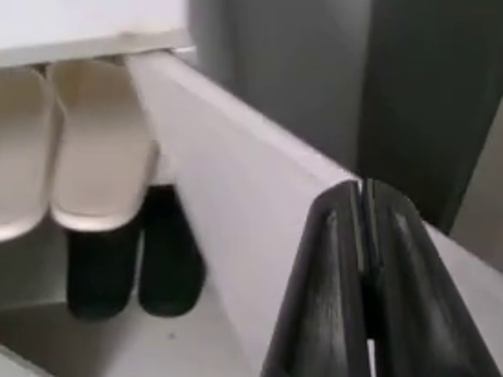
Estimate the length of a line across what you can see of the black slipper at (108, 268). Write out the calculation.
Actual size ≈ 8.0 cm
Endpoints: (68, 268), (134, 268)
Apparent size = 134 - 68 = 66 px
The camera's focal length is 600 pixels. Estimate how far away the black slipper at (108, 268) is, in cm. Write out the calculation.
Depth = focal length * actual size / apparent size = 600 * 8.0 / 66 = 72.7 cm
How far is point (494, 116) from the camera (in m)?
0.39
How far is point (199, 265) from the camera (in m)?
0.76
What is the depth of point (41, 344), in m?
0.96
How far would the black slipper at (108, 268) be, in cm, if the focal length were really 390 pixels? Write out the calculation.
Depth = focal length * actual size / apparent size = 390 * 8.0 / 66 = 47.3 cm
